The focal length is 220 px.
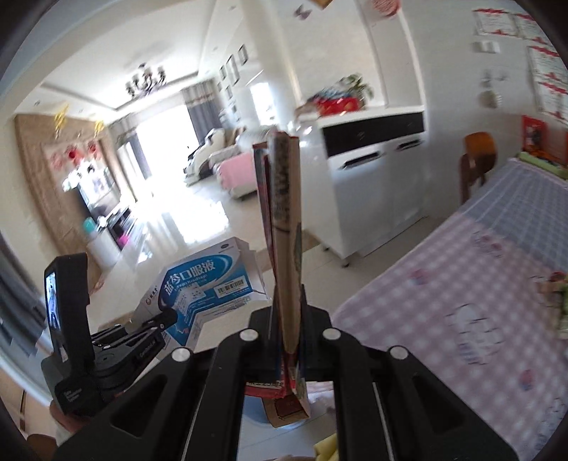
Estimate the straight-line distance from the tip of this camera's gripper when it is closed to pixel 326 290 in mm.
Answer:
1116

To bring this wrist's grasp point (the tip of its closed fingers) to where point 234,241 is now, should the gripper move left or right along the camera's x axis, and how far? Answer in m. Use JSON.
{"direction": "left", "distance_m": 0.064}

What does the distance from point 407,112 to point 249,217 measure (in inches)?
70.42

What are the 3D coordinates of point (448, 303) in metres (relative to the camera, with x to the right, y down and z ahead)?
(0.197, 0.080, 0.200)

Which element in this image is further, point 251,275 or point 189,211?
point 189,211

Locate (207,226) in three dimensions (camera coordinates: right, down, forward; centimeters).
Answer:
(-90.0, -12.4, 240.7)

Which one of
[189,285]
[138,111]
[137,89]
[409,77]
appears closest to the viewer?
[189,285]

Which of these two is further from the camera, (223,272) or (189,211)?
(189,211)

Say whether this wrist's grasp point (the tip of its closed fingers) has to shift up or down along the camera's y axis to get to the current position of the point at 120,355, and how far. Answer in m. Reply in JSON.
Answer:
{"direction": "down", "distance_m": 0.046}

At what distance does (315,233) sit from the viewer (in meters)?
1.553

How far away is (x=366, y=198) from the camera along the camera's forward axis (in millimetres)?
1129

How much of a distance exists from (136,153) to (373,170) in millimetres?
5548

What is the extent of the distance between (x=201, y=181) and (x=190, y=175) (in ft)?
1.084

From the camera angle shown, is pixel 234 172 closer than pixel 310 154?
No

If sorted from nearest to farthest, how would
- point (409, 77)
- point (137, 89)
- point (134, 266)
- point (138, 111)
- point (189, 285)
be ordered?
point (189, 285) < point (409, 77) < point (134, 266) < point (137, 89) < point (138, 111)

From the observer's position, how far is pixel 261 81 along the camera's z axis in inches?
95.49

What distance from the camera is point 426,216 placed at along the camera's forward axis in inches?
58.21

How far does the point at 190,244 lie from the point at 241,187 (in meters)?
0.953

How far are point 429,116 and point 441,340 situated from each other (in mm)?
1522

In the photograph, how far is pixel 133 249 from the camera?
8.244ft

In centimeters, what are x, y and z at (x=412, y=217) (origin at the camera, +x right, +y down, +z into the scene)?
(93.3, -14.2, 140.8)

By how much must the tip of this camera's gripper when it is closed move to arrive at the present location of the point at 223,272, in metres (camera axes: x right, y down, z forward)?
(-0.081, 0.009, 0.144)

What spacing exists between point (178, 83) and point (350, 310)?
5.670 metres

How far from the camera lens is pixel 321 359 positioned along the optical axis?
0.069 m

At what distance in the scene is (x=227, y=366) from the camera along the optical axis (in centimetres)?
6.0

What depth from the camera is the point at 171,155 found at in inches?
187.62

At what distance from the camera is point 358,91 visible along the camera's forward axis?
1069mm
